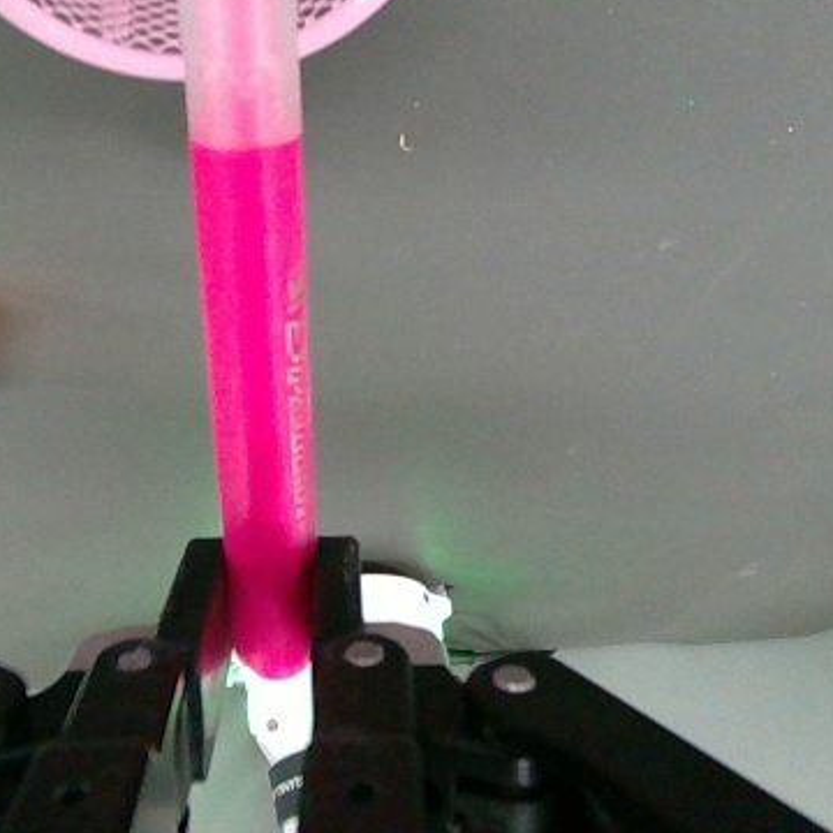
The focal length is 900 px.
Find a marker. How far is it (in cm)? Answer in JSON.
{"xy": [255, 352], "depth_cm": 12.8}
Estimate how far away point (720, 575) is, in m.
0.762
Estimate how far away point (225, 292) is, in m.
0.125
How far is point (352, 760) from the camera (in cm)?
9.1
